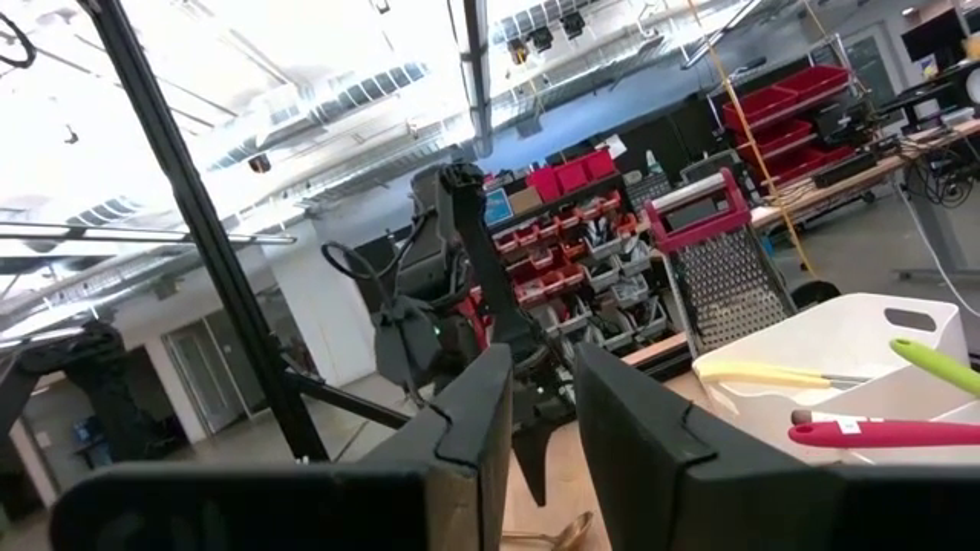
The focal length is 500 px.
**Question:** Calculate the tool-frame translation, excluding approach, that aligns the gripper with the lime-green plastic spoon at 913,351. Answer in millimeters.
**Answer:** 303 millimeters to the right; 123 millimeters down

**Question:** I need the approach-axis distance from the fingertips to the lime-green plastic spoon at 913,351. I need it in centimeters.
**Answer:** 22.7 centimeters

